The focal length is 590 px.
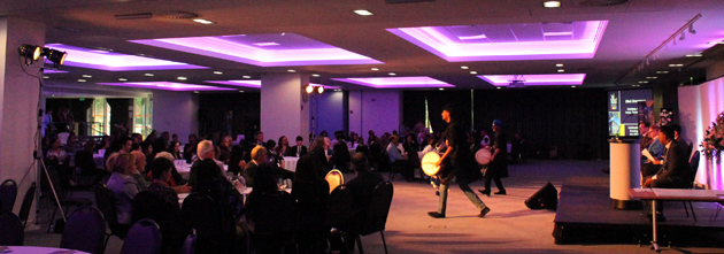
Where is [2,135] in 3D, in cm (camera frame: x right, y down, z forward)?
(-421, 9, 691)

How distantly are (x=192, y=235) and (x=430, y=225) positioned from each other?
4.78m

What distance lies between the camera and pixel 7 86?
6938 millimetres

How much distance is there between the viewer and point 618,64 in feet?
42.1

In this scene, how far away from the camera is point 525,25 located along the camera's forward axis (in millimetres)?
9594

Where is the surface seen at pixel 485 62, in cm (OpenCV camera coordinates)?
(257, -134, 1228)

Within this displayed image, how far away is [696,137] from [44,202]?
12.9 m

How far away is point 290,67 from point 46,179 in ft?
21.5

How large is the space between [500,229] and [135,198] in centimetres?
448

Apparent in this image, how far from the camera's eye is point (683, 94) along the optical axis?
1348 cm

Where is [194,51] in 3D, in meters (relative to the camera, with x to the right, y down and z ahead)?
(-3.06, -1.39, 10.79)

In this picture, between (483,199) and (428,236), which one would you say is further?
(483,199)

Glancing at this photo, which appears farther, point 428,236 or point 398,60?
point 398,60

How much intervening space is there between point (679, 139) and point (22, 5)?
8.37 m

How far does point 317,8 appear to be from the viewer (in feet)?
20.8

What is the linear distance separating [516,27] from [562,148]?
13430 millimetres

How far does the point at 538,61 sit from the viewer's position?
39.3ft

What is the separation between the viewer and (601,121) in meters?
21.6

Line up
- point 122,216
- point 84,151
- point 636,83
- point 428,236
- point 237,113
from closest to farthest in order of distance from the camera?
point 122,216, point 428,236, point 84,151, point 636,83, point 237,113

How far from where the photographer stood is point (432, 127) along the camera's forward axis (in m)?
23.0

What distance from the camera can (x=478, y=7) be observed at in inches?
247

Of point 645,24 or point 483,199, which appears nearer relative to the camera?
point 645,24

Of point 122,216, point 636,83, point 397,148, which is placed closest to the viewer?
point 122,216
